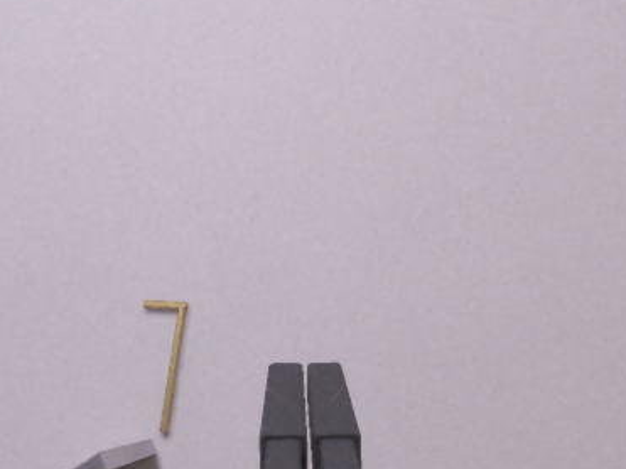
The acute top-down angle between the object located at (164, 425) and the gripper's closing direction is 86°.
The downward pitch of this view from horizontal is 69°.
